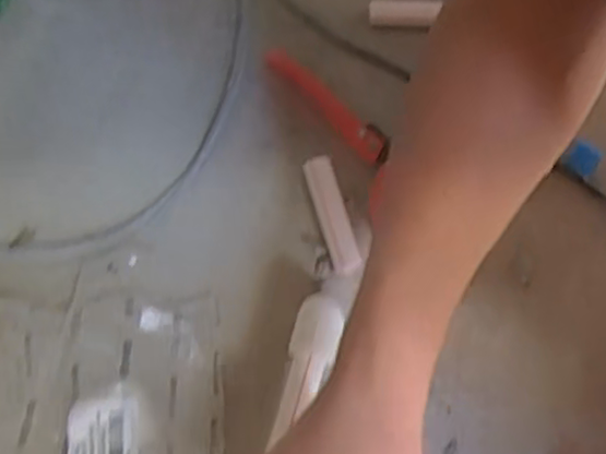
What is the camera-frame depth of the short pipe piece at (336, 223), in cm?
53.3
